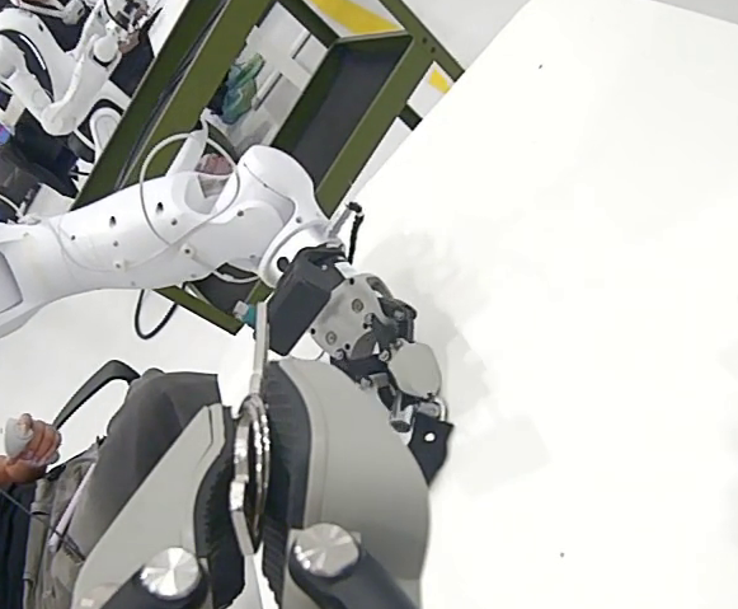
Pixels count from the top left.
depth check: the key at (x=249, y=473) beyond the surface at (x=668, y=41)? No
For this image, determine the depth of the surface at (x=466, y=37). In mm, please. 1974 millimetres
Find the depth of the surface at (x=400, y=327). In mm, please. 524 millimetres
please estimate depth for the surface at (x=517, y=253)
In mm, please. 558 millimetres
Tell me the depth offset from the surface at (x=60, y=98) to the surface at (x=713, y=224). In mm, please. -1497 millimetres
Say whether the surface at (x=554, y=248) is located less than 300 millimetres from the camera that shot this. No
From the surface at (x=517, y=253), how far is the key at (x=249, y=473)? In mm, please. 478 millimetres
